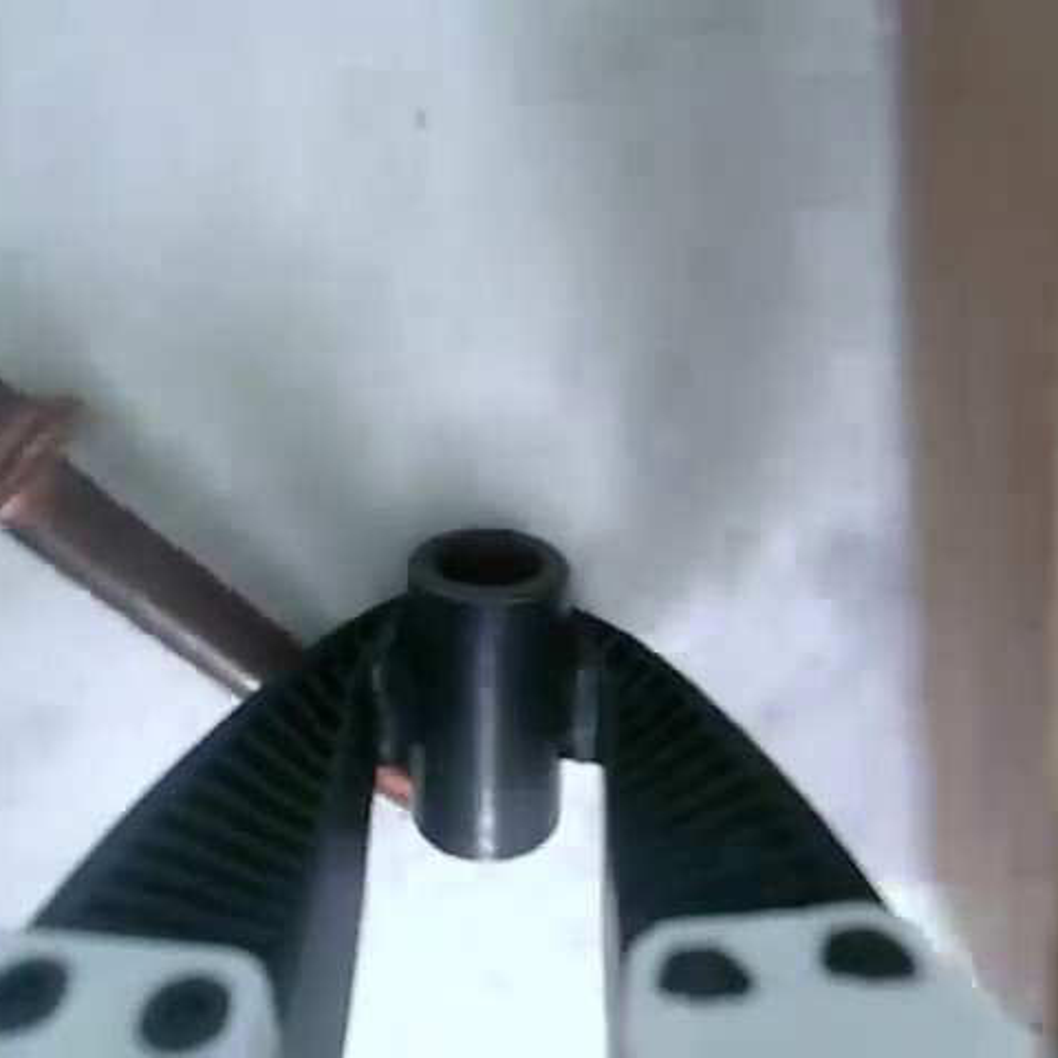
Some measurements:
What does the black cylindrical sleeve located at (488, 730) measure lengthwise in cm? Number only.
Answer:
4
Report the depth value at the copper-coloured bolt located at (93, 543). In cm, please. Number only.
Answer:
12
The black cylindrical sleeve located at (488, 730) — how wide is it in reality in cm? Number only.
Answer:
2
Say how far the copper-coloured bolt located at (93, 543) is from the black cylindrical sleeve located at (488, 730). In cm, please. Number only.
Answer:
5
